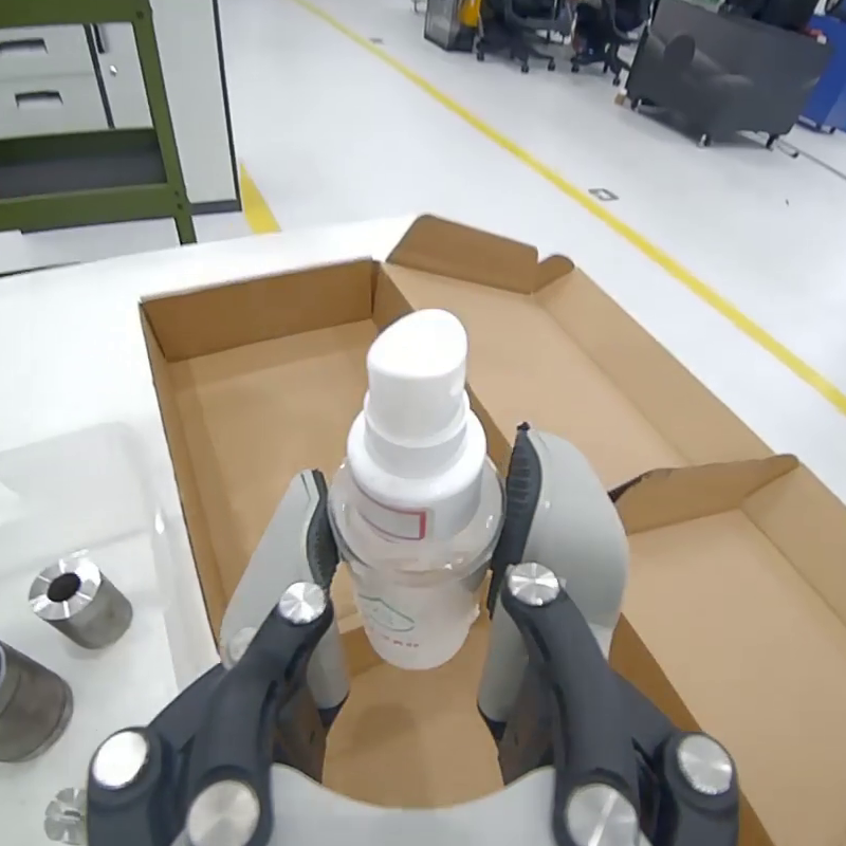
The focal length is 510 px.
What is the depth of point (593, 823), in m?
0.056
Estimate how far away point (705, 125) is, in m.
2.627
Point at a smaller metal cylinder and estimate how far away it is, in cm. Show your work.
Position in the image: (74, 596)
Edges: (45, 569), (115, 639)
Apparent size = √((115 - 45)² + (639 - 569)²) = 99 px
Actual size ≈ 5.8 cm
Distance = focal length × actual size / apparent size = 510 × 5.8 / 99 = 29.9 cm
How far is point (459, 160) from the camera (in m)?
2.250
